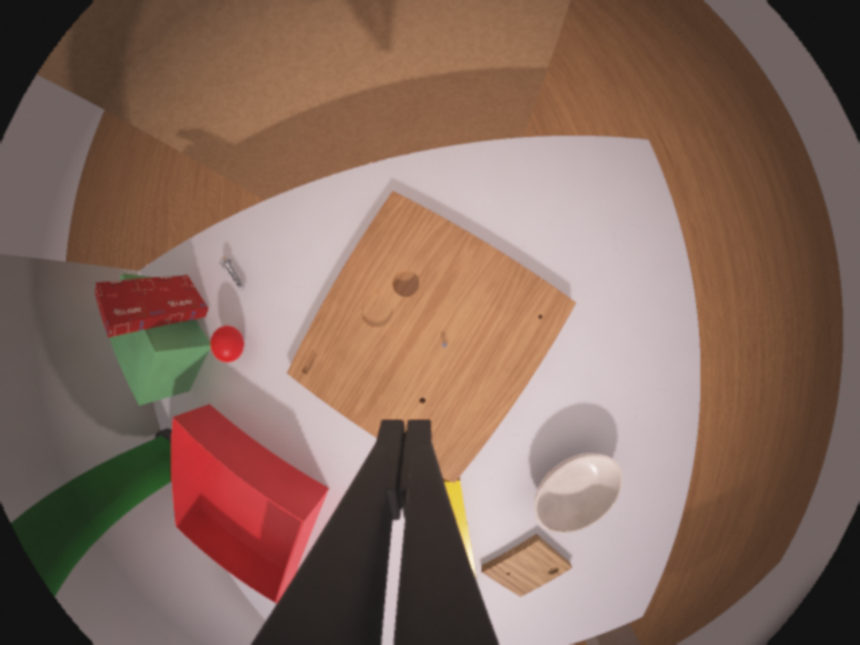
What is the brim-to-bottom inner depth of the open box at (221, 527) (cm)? ~6.7 cm
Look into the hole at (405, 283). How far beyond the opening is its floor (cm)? ~1.1 cm
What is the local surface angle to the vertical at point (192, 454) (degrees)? ~0°
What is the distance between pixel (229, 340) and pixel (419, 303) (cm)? ~21.2 cm
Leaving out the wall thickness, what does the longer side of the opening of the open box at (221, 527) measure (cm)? ~23.2 cm
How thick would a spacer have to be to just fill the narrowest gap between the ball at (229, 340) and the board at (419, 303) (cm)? ~6.4 cm
